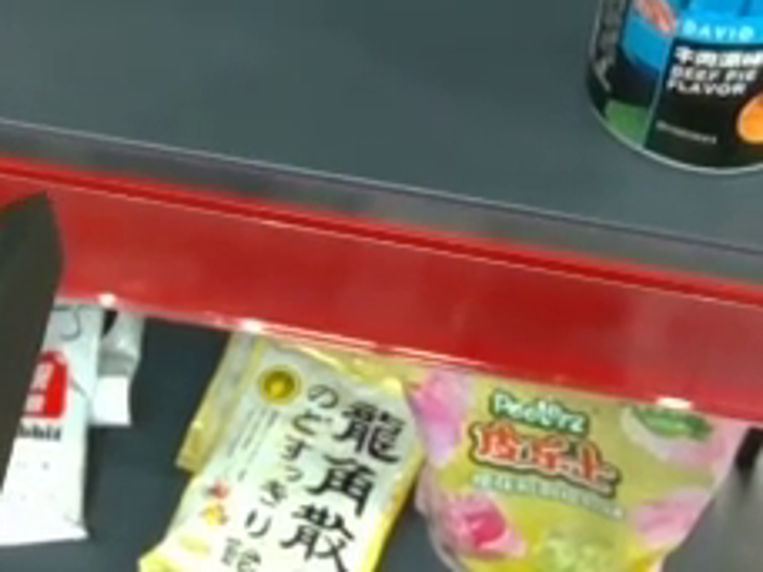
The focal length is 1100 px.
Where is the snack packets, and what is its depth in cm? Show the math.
Pixel: (326, 473)
Edges: (187, 433), (398, 519)
Size in pixels = sqrt((398 - 187)**2 + (519 - 433)**2) = 228 px
True size ~ 14.7 cm
Depth = focal length * true size / size in pixels = 1100 * 14.7 / 228 = 70.9 cm
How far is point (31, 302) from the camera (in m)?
0.114
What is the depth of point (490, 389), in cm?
55.1
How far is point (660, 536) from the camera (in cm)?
57.3
